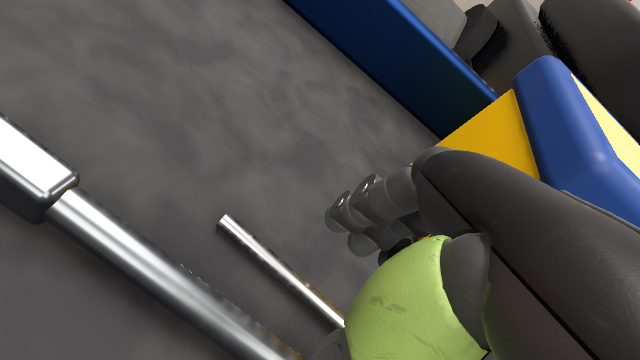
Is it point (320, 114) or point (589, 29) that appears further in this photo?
point (589, 29)

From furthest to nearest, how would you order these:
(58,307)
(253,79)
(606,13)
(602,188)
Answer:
1. (606,13)
2. (253,79)
3. (602,188)
4. (58,307)

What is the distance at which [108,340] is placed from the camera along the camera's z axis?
0.651 feet

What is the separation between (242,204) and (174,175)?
5.1 centimetres

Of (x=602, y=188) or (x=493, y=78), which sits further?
(x=493, y=78)

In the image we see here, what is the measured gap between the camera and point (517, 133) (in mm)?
364

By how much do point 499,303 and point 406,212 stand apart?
0.277 ft

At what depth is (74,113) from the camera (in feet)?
0.828

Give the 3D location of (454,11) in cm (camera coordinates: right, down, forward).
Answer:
(88.2, -110.5, 272.7)

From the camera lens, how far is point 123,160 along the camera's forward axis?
25.6 centimetres

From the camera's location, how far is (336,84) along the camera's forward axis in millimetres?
483

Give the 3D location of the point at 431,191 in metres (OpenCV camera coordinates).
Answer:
(0.031, 0.003, 0.114)

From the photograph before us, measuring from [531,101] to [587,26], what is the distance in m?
3.076

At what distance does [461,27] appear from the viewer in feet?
8.625

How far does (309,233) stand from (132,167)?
13.5 centimetres

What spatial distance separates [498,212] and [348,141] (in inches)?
13.66

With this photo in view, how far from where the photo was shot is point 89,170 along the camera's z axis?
239 millimetres

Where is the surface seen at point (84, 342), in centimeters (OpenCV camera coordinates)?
(-10.9, 7.5, 19.2)

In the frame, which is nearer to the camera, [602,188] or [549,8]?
[602,188]

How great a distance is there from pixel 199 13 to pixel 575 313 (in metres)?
0.402

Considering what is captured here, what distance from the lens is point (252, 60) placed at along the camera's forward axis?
0.402 meters

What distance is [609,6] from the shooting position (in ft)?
9.096

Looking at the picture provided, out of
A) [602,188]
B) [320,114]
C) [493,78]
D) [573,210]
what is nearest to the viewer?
[573,210]
